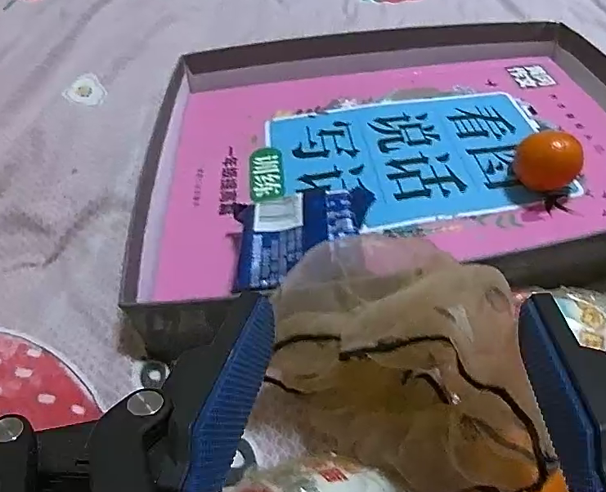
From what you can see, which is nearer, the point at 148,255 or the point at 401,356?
the point at 401,356

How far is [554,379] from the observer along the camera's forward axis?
0.085m

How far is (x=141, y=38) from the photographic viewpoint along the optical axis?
418 mm

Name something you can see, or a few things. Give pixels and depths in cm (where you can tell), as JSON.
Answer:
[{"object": "blue packet", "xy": [294, 240]}, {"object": "bed", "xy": [0, 118], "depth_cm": 34.1}, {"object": "crumpled tan mesh bag", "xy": [409, 346]}]

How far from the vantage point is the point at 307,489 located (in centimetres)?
13.3

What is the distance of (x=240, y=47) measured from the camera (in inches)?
13.70

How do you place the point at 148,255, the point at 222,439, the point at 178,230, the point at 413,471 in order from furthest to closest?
the point at 178,230 → the point at 148,255 → the point at 413,471 → the point at 222,439

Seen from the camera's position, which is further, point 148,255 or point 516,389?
point 148,255

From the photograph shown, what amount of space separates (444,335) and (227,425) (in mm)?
65

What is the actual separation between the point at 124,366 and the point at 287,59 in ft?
0.818

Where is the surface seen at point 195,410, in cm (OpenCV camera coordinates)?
(-1.9, 2.8, 8.2)

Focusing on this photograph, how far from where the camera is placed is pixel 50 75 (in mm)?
376

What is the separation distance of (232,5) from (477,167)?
319mm

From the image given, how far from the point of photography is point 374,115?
31.7 centimetres

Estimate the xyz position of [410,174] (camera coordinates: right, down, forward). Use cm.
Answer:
(5.9, -3.9, 27.1)

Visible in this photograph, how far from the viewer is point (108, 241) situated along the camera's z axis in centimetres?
26.7

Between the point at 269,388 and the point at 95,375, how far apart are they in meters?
0.076

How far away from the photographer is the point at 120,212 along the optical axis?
279 millimetres
